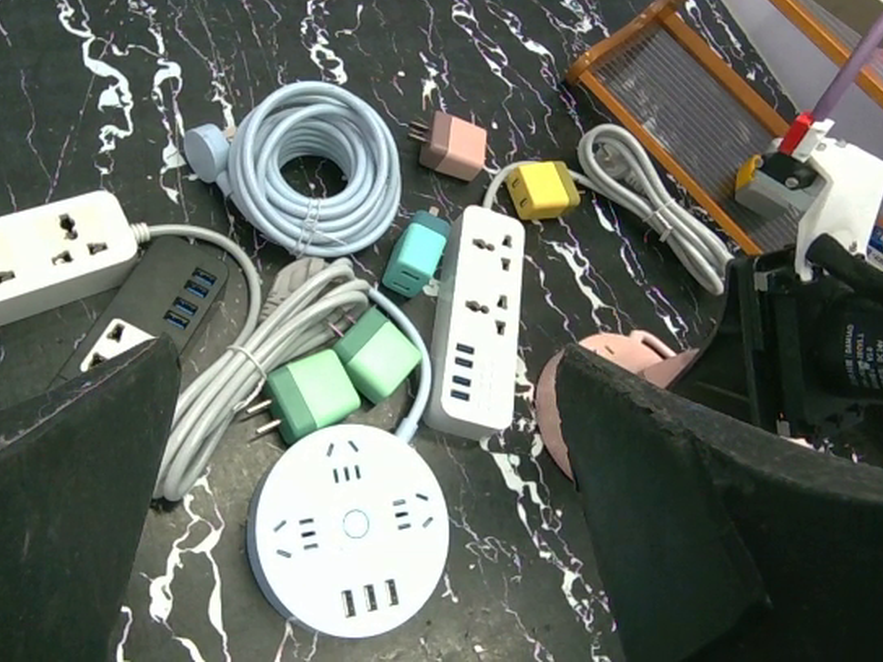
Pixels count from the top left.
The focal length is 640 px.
Is the small light-green plug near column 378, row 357 more than 7 cm in width?
[1] No
[2] Yes
1
In the photo, does the small light-green plug lie right or left of the black USB strip?
[1] left
[2] right
2
The teal adapter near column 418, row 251 won't move. To reach it, does the small light-green plug go up or down in the image?
[1] up
[2] down
1
Relative to the black USB strip near column 168, row 295, where is the teal adapter near column 418, row 251 along the camera's left/right, up/down and forward/back axes?
[1] 14.5 cm right, 2.7 cm up and 5.5 cm forward
[2] 14.5 cm left, 2.7 cm down and 5.5 cm forward
[3] 14.5 cm left, 2.7 cm up and 5.5 cm forward
[4] 14.5 cm right, 2.7 cm down and 5.5 cm forward
1
